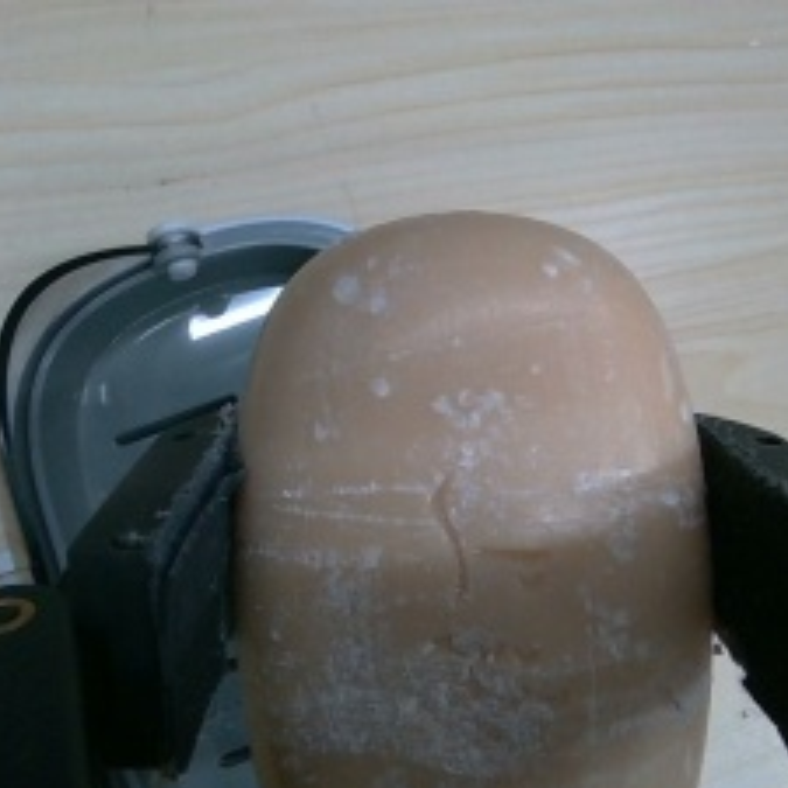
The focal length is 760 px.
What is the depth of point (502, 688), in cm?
7.8
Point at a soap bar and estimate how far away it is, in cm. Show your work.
Pixel: (474, 534)
Opposite edges: (239, 527), (705, 527)
Apparent size = 705 − 239 = 466 px
True size ≈ 5.3 cm
Distance from the camera = focal length × true size / apparent size = 760 × 5.3 / 466 = 8.6 cm
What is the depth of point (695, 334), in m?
0.233
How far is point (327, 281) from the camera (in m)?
0.091
